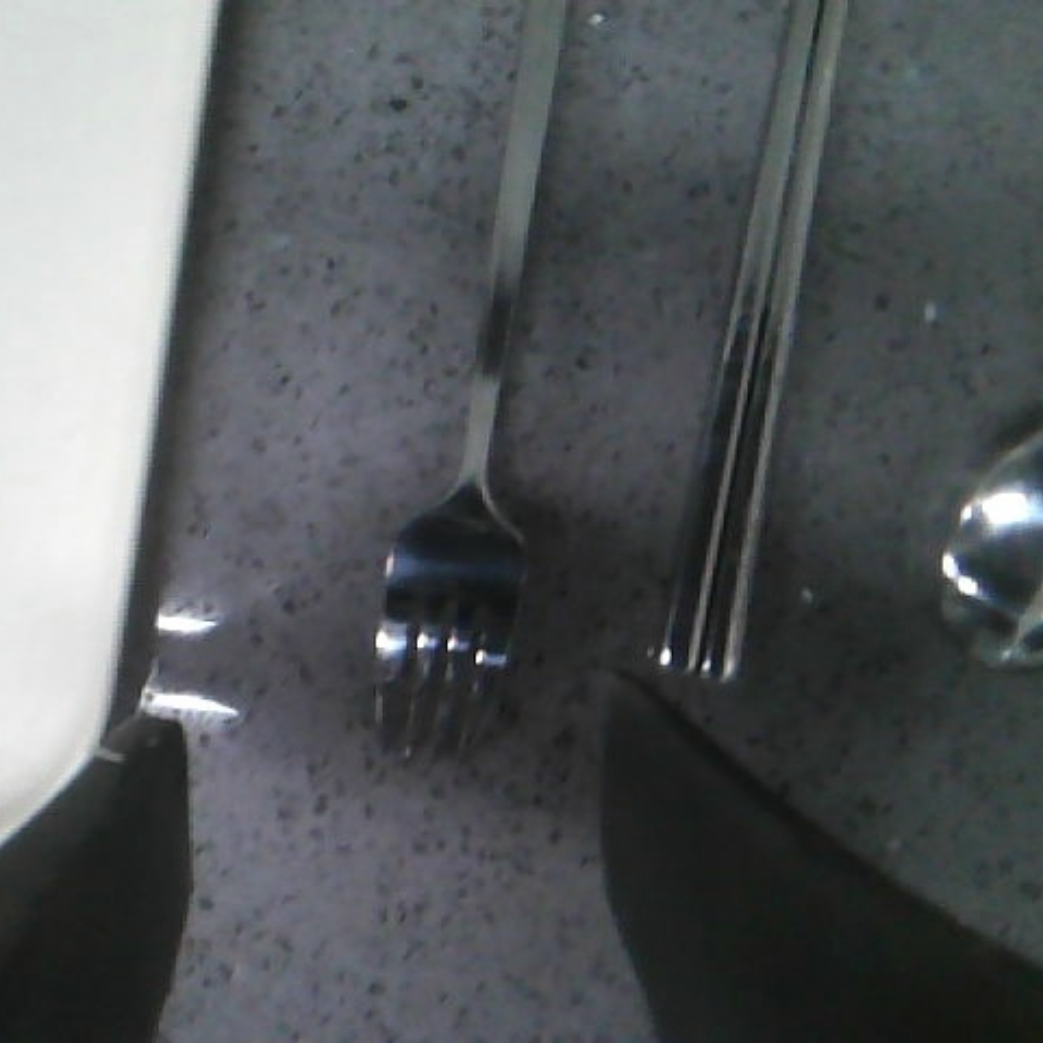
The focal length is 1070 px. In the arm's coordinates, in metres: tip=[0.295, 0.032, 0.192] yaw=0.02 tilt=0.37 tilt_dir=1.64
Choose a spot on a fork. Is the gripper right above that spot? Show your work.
Fork: pixel (455, 570)
Where the gripper would land: (415, 675)
Error right in the picture ≈ 0.007 m
Error up in the picture ≈ 0.020 m
Picture right, in the arm's axes = (cos(yaw), sin(yaw)) = (cos(0.02), sin(0.02)) = (1.000, 0.020)
Picture up, in the arm's axes = (-sin(yaw), cos(yaw)) = (-0.020, 1.000)
Move = error right · picture right + error up · picture up = 0.007 · (1.000, 0.020) + 0.020 · (-0.020, 1.000) = (0.007, 0.020) m
Goal = tip + move = (0.295, 0.032) + (0.007, 0.020) = (0.302, 0.052) m
Distance to move = √(0.007² + 0.020²) = 0.021 m
Lined up (within 0.02 m)? 0.021 ≥ 0.02, so no
